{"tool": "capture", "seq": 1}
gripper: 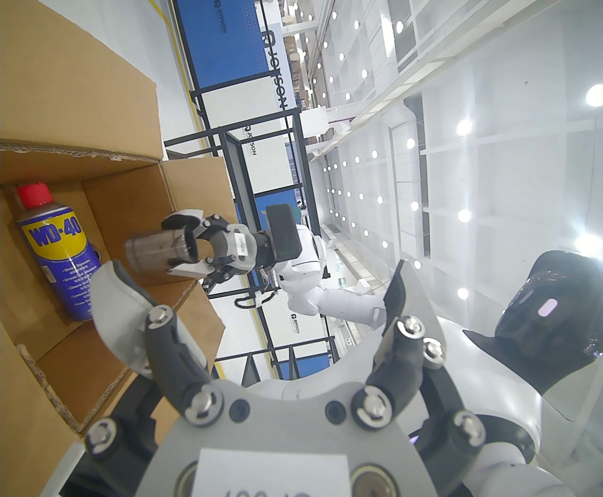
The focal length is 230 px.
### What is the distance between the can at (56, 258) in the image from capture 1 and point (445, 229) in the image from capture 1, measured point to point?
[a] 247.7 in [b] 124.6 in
[a]

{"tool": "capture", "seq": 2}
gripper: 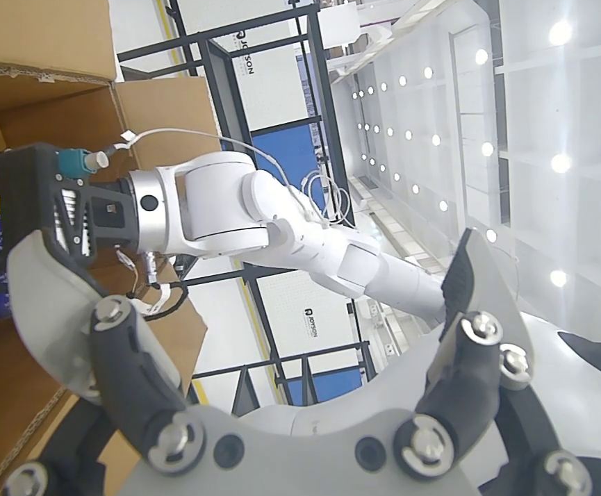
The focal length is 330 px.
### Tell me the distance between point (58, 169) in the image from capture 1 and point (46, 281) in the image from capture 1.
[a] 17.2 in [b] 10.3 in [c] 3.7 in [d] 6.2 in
[d]

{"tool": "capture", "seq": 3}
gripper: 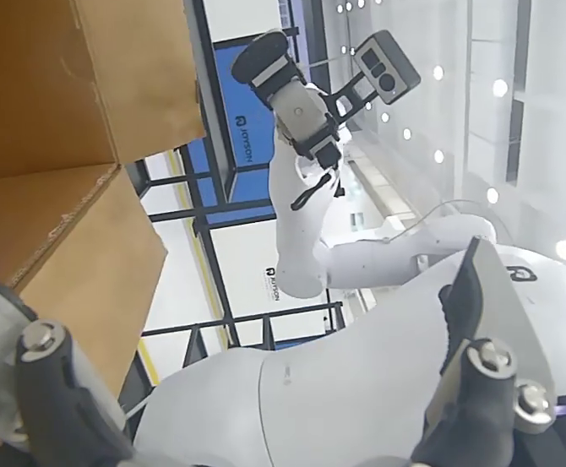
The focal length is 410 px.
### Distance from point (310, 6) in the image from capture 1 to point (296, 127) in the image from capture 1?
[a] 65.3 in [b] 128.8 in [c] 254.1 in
[c]

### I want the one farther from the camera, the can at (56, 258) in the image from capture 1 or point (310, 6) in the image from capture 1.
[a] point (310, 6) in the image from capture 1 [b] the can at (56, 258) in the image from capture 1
[a]

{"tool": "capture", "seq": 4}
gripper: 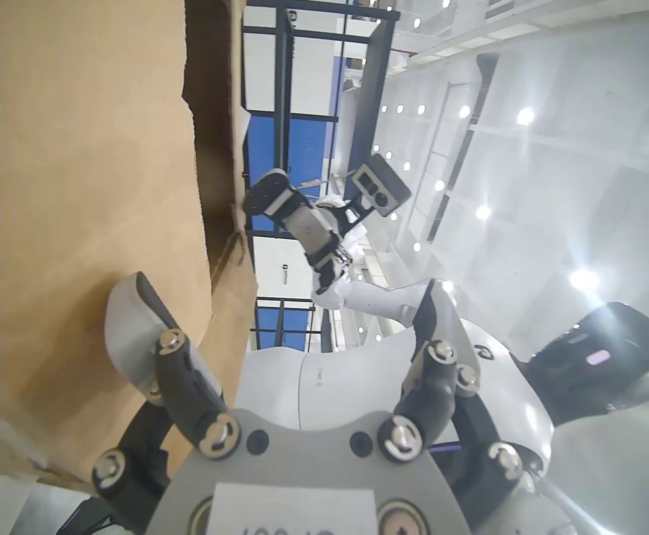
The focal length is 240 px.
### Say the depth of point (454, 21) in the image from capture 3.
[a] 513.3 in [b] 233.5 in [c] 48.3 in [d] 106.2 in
[b]

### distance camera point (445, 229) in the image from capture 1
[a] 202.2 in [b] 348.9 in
[a]

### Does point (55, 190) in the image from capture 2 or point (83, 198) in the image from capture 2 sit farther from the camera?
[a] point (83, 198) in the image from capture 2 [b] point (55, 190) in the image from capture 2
[a]

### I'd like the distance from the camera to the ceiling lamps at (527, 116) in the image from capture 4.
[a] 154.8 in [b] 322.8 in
[a]

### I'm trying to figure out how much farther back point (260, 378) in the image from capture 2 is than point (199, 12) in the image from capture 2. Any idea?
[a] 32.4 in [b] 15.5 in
[a]

